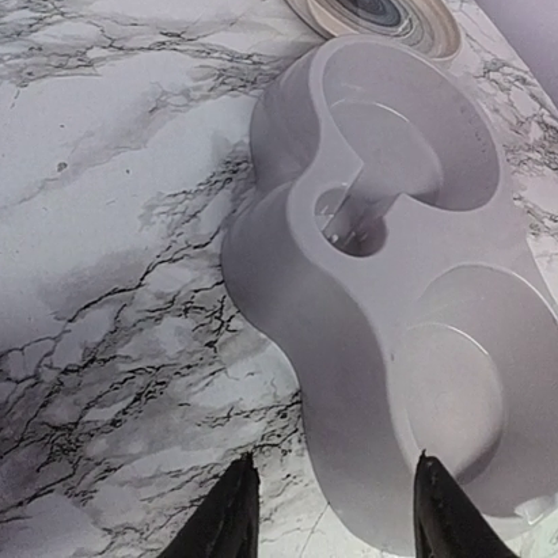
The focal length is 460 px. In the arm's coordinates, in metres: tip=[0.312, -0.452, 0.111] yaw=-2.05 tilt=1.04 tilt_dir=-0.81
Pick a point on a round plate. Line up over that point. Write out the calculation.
Round plate: pixel (399, 8)
Spot straight below the gripper: (225, 477)
Error right in the picture ≈ 0.118 m
Error up in the picture ≈ 0.386 m
Picture right, in the arm's axes = (cos(yaw), sin(yaw)) = (cos(-2.05), sin(-2.05)) = (-0.461, -0.887)
Picture up, in the arm's axes = (-sin(yaw), cos(yaw)) = (0.887, -0.461)
Move = error right × picture right + error up × picture up = 0.118 × (-0.461, -0.887) + 0.386 × (0.887, -0.461) = (0.288, -0.283) m
Target = tip + move = (0.312, -0.452) + (0.288, -0.283) = (0.600, -0.735) m
Length of the move = √(0.288² + (-0.283)²) = 0.404 m
Lined up before moving (within 0.02 m)? 0.404 ≥ 0.02, so no
